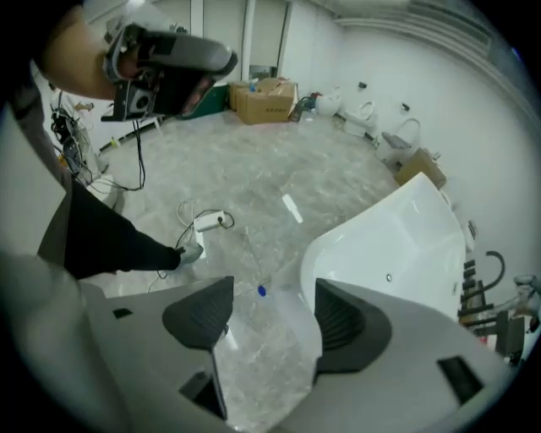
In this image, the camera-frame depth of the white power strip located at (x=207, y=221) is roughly 82 centimetres.
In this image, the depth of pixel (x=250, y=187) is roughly 107 centimetres.
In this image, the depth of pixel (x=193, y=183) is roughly 100 centimetres.
